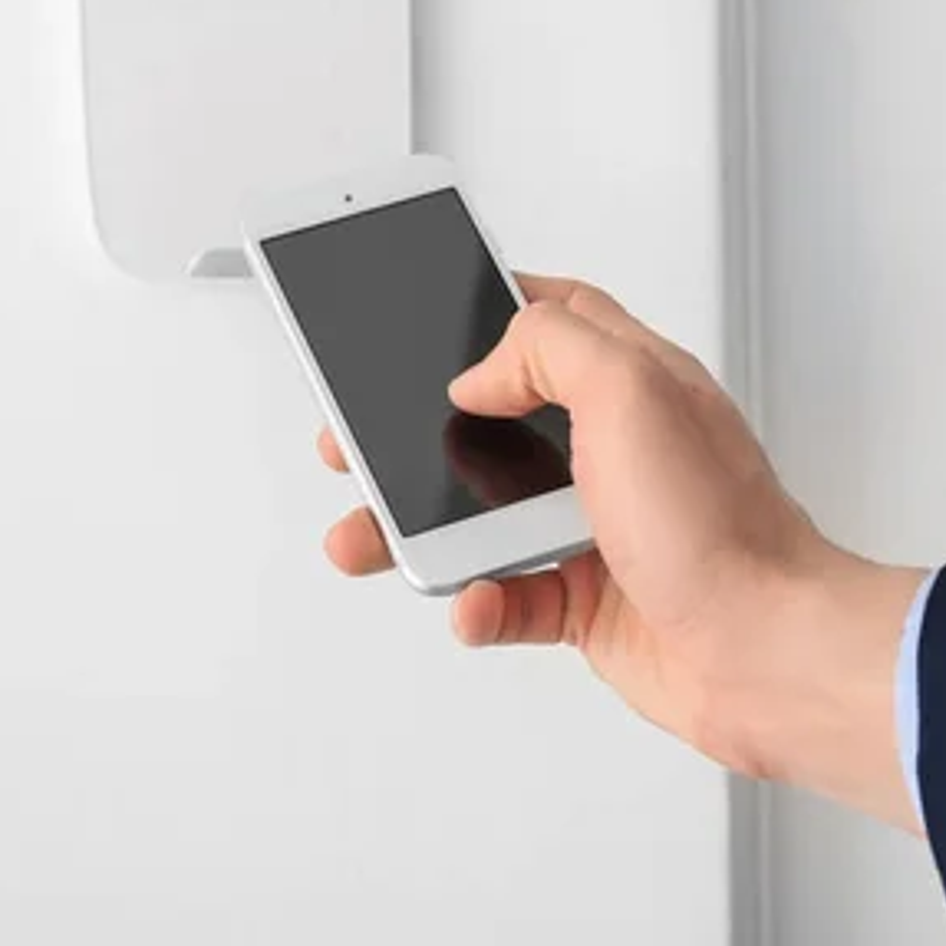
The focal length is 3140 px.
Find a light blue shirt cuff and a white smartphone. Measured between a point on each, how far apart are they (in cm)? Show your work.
Light blue shirt cuff: at (911, 693), depth ≈ 81.6 cm
White smartphone: at (400, 360), depth ≈ 103.0 cm
Gap in the image plane ≈ 16.4 cm
Depth gap = 103.0 − 81.6 = 21.4 cm
Total distance = √(gap in the image plane² + depth gap²) = √(16.4² + 21.4²) = 27.0 cm
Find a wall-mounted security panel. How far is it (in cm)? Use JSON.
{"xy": [235, 21], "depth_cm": 106.6}
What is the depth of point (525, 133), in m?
1.09
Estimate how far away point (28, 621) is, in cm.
111.0
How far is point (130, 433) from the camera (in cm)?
109.9
